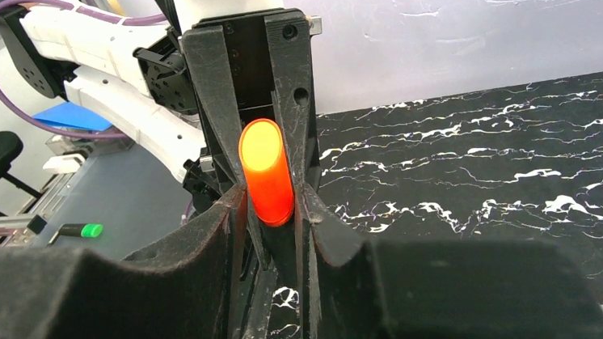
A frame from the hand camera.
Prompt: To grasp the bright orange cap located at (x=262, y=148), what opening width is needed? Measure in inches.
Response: Approximately 0.6 inches.

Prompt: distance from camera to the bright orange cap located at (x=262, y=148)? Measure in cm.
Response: Approximately 12.3 centimetres.

